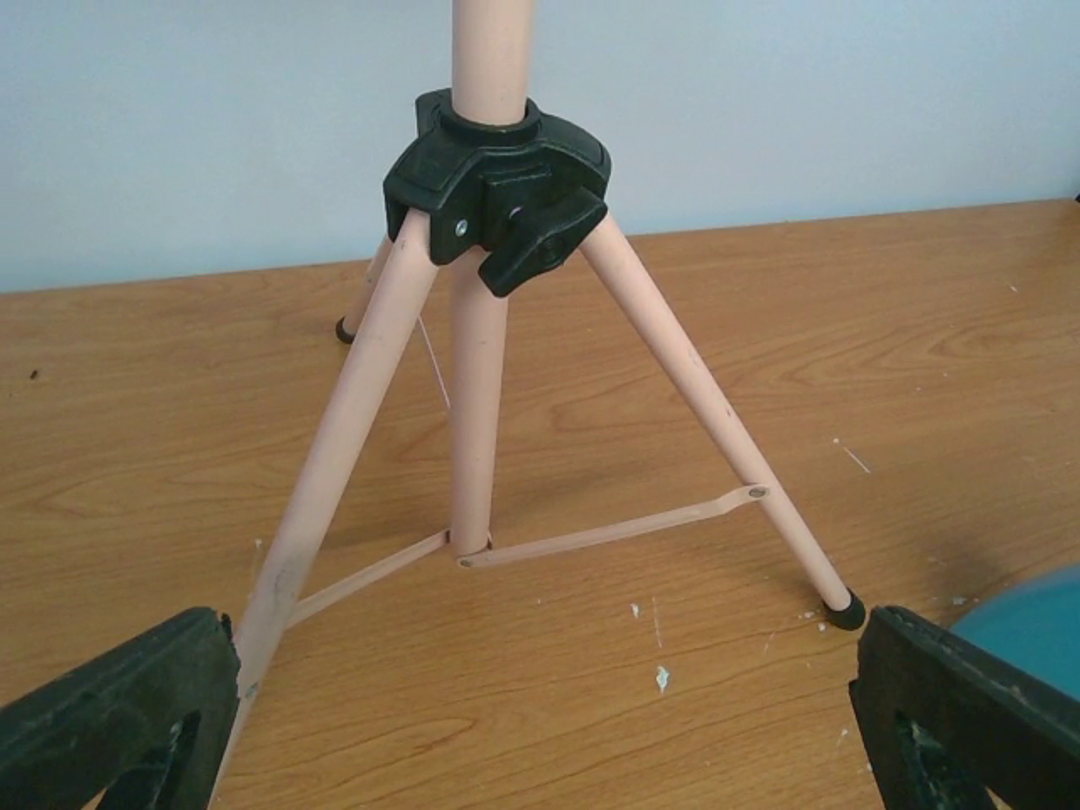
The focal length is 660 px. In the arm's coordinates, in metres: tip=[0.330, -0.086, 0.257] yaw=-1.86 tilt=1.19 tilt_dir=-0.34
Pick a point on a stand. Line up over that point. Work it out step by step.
Stand: pixel (496, 189)
Spot straight below the gripper: below the picture
Gap right in the picture ~ -0.012 m
Gap up in the picture ~ 0.107 m
Picture right, in the arm's axes = (cos(yaw), sin(yaw)) = (cos(-1.86), sin(-1.86)) = (-0.285, -0.958)
Picture up, in the arm's axes = (-sin(yaw), cos(yaw)) = (0.958, -0.285)
Move = gap right * picture right + gap up * picture up = -0.012 * (-0.285, -0.958) + 0.107 * (0.958, -0.285) = (0.106, -0.019) m
Goal = tip + move = (0.330, -0.086) + (0.106, -0.019) = (0.436, -0.105) m
Length of the move = sqrt(0.106**2 + (-0.019)**2) = 0.108 m
Lined up before moving (within 0.02 m)? 0.108 >= 0.02, so no
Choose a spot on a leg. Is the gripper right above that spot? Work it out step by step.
Leg: pixel (478, 311)
Spot straight below the gripper: below the picture
Gap right in the picture ~ -0.016 m
Gap up in the picture ~ 0.127 m
Picture right, in the arm's axes = (cos(yaw), sin(yaw)) = (cos(-1.86), sin(-1.86)) = (-0.285, -0.958)
Picture up, in the arm's axes = (-sin(yaw), cos(yaw)) = (0.958, -0.285)
Move = gap right * picture right + gap up * picture up = -0.016 * (-0.285, -0.958) + 0.127 * (0.958, -0.285) = (0.126, -0.021) m
Goal = tip + move = (0.330, -0.086) + (0.126, -0.021) = (0.456, -0.107) m
Length of the move = sqrt(0.126**2 + (-0.021)**2) = 0.128 m
Lined up (within 0.02 m)? 0.128 >= 0.02, so no
